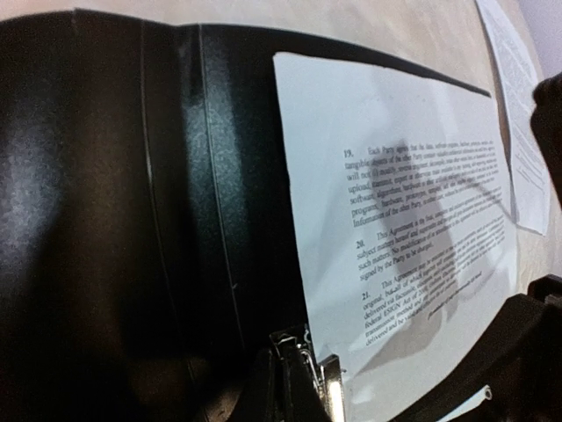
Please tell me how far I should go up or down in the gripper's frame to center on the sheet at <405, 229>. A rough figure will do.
Up 2 cm

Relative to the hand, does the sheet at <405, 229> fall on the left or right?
Right

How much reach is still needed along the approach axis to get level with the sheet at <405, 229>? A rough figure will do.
Approximately 5 cm

